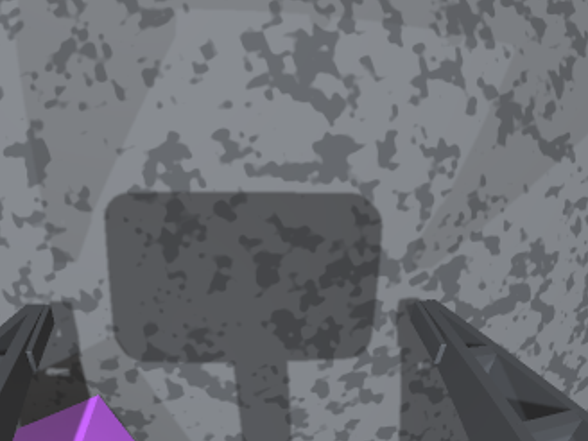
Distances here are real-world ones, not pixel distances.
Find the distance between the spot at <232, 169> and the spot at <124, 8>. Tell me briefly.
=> Somewhere around 4.9 centimetres.
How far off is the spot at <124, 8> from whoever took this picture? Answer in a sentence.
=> That's 10.5 centimetres.
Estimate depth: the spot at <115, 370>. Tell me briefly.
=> 12.6 centimetres.
